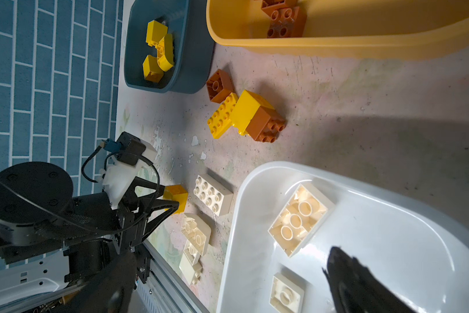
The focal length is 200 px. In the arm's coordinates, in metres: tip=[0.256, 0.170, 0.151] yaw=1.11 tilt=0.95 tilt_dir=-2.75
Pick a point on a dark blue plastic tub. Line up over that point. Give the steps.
Dark blue plastic tub: pixel (172, 3)
Where the gripper would land: (318, 216)
Gap right in the picture: about -0.248 m
Gap up in the picture: about 0.331 m
Picture right, in the arm's axes = (cos(yaw), sin(yaw)) = (cos(1.11), sin(1.11)) = (0.445, 0.896)
Picture up, in the arm's axes = (-sin(yaw), cos(yaw)) = (-0.896, 0.445)
Move = gap right * picture right + gap up * picture up = -0.248 * (0.445, 0.896) + 0.331 * (-0.896, 0.445) = (-0.407, -0.075) m
Target = tip + move = (0.256, 0.170) + (-0.407, -0.075) = (-0.151, 0.095) m
Length of the move = sqrt((-0.407)^2 + (-0.075)^2) = 0.414 m
Lined up before the move (within 0.02 m)? 0.414 >= 0.02, so no
